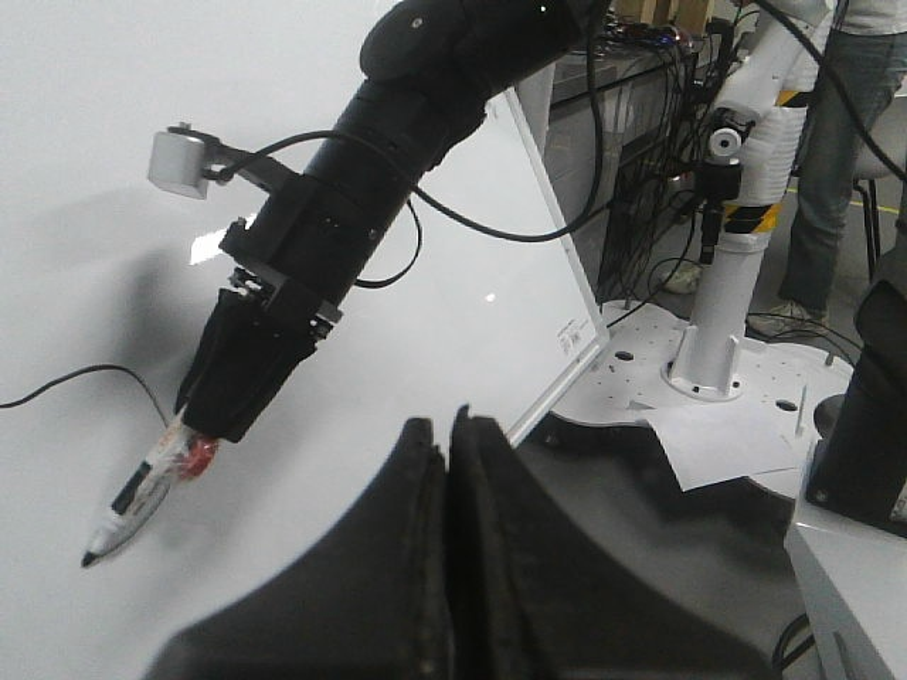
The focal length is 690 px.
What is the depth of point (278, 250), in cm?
35.0
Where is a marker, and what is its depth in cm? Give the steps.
Location: (184, 452)
Edges: (107, 554), (198, 433)
Size in the image = √((198 − 107)² + (554 − 433)²) = 151 px
Actual size ≈ 8.1 cm
Depth = focal length × actual size / size in the image = 690 × 8.1 / 151 = 37.0 cm
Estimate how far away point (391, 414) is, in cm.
54.4
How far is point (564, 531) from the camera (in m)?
0.081
